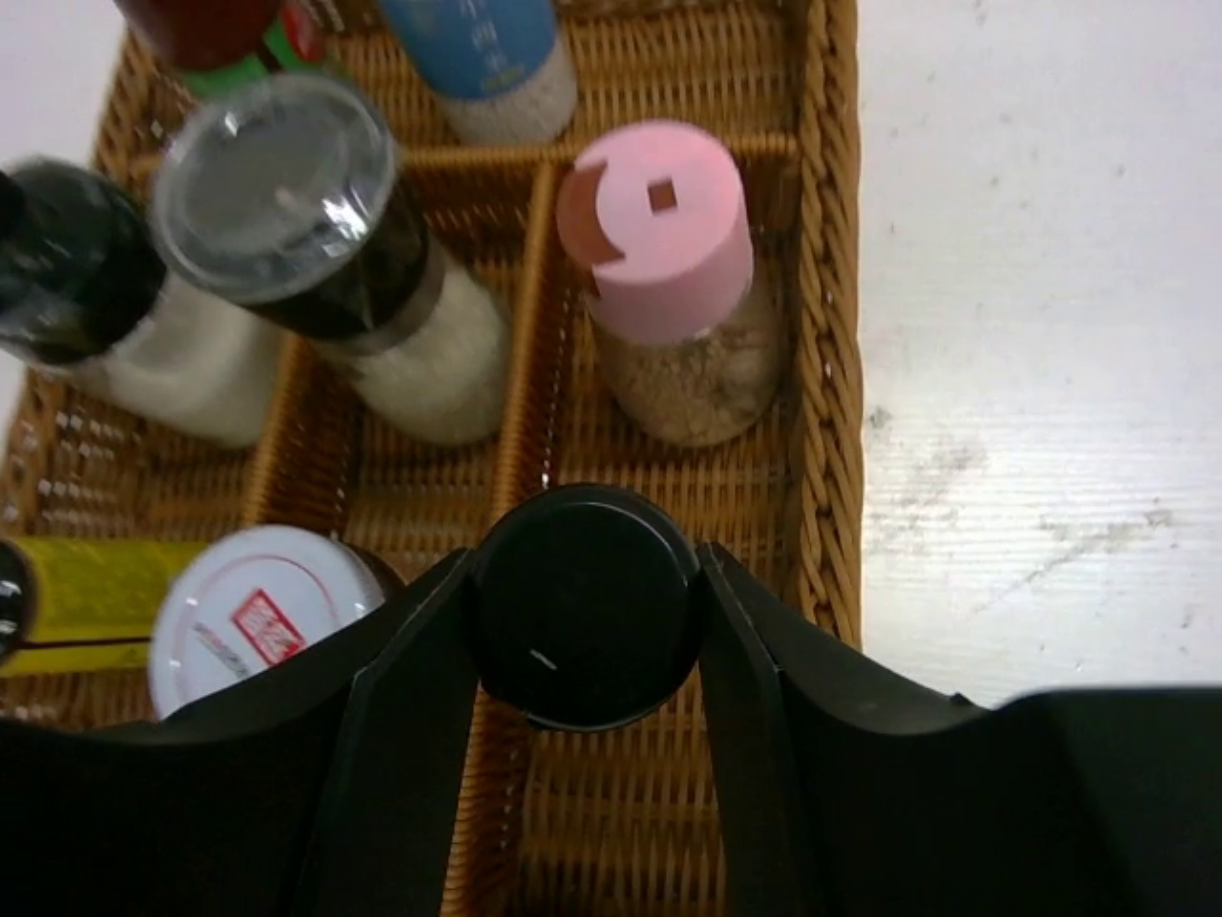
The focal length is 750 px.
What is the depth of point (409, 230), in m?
0.190
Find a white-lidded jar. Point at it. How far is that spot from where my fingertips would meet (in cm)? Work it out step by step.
Where the fingertips would meet: at (589, 562), depth ≈ 14.9 cm
White-lidded jar: at (270, 591), depth ≈ 18.8 cm
Ahead = object depth − fingertip depth = 18.8 − 14.9 = 3.9 cm
Right of the fingertips ≈ -8.2 cm
Down from the fingertips ≈ 1.2 cm
Total distance = √(ahead² + right² + down²) = √(3.9² + (-8.2)² + 1.2²) = 9.2 cm
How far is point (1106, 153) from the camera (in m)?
0.288
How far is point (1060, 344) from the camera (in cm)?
27.2
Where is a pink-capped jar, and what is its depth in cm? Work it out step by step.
Pixel: (652, 205)
Edges: (588, 308), (755, 260)
Size in pixels = √((755 − 588)² + (308 − 260)²) = 174 px
True size ≈ 4.5 cm
Depth = focal length × true size / size in pixels = 750 × 4.5 / 174 = 19.4 cm
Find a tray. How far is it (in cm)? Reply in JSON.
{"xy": [575, 822], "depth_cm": 25.0}
